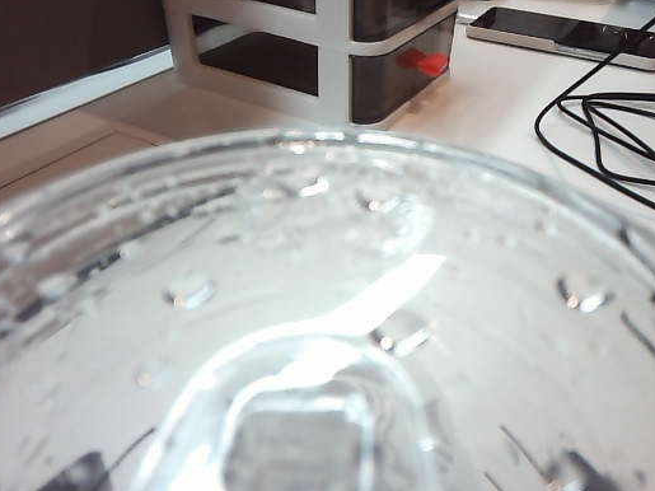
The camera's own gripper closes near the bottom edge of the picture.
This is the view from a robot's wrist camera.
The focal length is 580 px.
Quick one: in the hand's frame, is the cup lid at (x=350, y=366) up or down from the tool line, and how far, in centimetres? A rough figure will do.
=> Down: 6 centimetres.
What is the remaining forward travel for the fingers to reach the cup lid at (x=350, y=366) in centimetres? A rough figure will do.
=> 10 centimetres.
